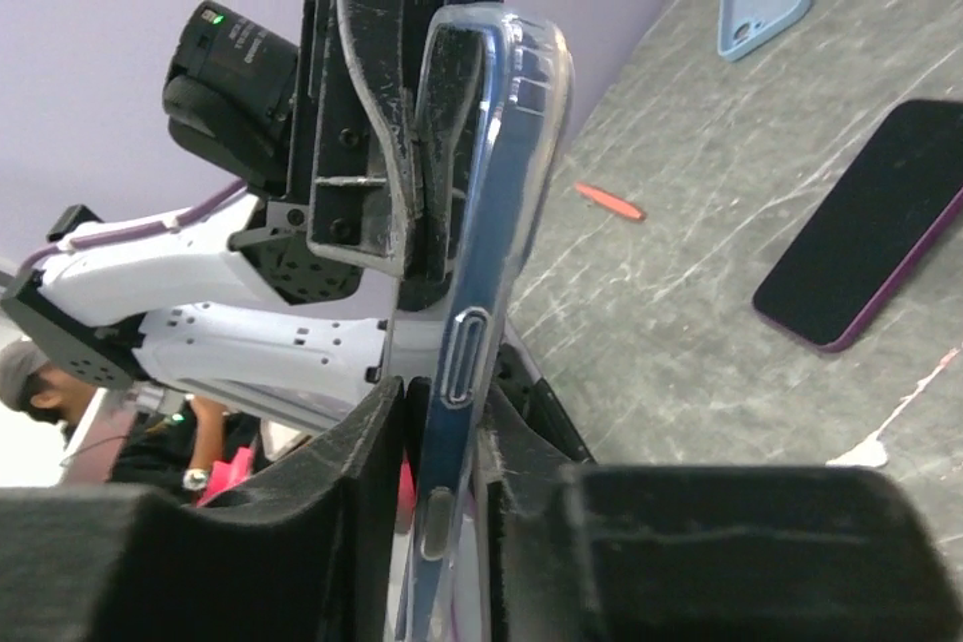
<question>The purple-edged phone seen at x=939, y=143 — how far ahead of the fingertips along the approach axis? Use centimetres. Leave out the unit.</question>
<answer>18.6</answer>
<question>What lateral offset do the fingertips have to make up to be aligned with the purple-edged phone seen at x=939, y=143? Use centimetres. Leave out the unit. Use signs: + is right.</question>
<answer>25.7</answer>
